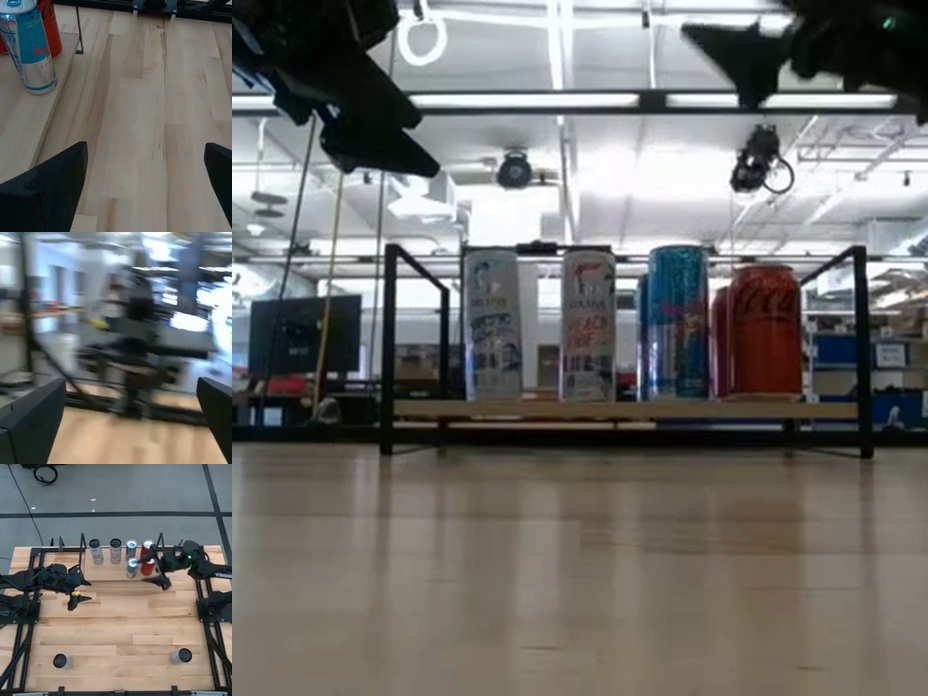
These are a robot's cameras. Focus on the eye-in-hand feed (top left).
How far ahead of your fingertips is the board at (3, 134), counting only the way the gripper faces? 164 millimetres
you're the gripper. is the cans at (25, 44) less than 100 millimetres from your fingertips? nope
How far laterally do the gripper fingers have to travel to be aligned with the board at (3, 134)? left by 190 millimetres
